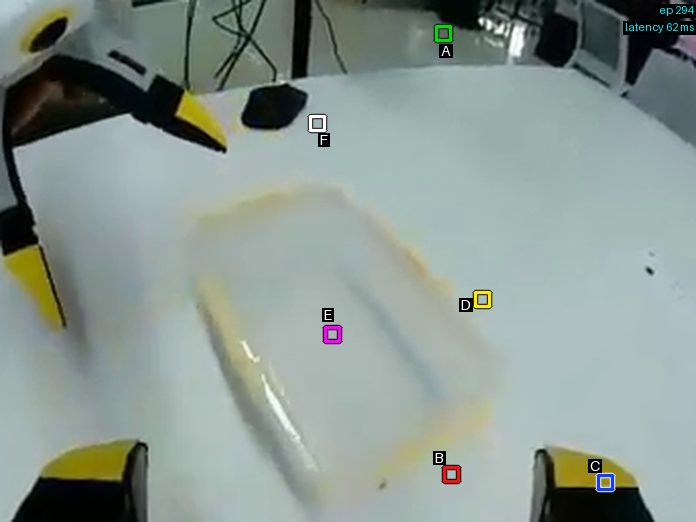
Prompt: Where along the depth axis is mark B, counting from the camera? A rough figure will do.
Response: Around 221 mm.

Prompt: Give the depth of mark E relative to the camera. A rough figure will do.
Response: Around 283 mm.

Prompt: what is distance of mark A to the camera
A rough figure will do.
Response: Around 3545 mm.

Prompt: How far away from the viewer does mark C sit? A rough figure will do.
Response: Around 82 mm.

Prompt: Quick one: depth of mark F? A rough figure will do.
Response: Around 490 mm.

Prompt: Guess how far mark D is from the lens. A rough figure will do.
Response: Around 321 mm.

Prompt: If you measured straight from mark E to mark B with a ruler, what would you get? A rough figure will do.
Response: Around 120 mm.

